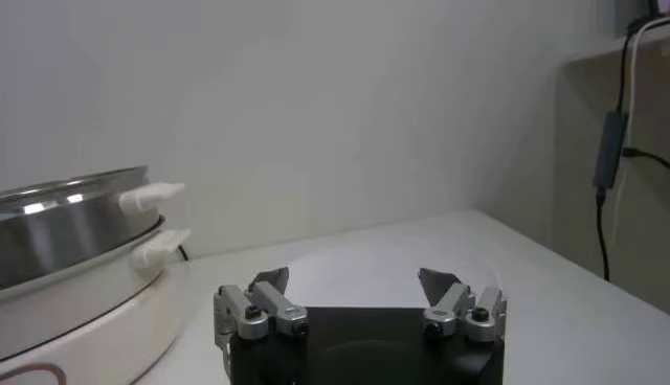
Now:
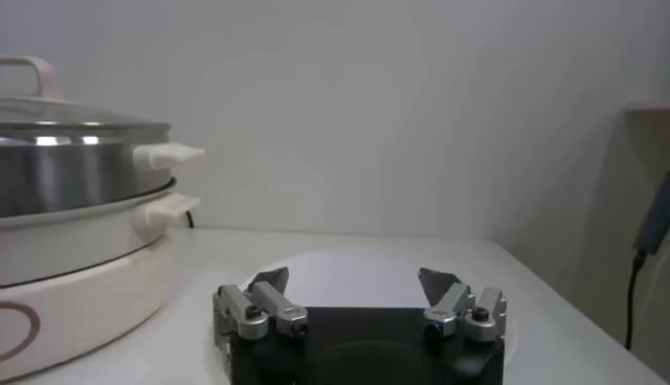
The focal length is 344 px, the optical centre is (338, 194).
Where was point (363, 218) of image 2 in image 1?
[348, 213]
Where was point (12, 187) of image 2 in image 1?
[12, 258]
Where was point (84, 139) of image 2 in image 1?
[69, 199]
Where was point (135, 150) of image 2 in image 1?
[121, 197]
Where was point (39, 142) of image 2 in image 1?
[26, 211]
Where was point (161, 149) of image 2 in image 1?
[145, 190]
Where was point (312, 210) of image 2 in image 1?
[298, 217]
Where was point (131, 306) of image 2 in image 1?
[147, 343]
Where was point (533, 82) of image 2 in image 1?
[476, 53]
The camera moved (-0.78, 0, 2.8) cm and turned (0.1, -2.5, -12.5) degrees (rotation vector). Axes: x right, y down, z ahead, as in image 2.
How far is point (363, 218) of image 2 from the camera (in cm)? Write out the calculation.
Same point in image 1: (348, 213)
Lens distortion: small
Corrected for the turn = (348, 213) rotated by (-0.1, 2.5, 12.5) degrees = (359, 217)
Shift in x = 359 - 363 = -4 px, too small to triangulate
Depth ~ 71.5 cm
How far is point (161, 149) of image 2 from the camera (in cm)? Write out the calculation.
Same point in image 1: (145, 190)
Lens distortion: small
Corrected for the turn = (145, 190) rotated by (-0.1, 2.5, 12.5) degrees = (169, 152)
Shift in x = 169 - 161 = 8 px, too small to triangulate
Depth ~ 35.2 cm
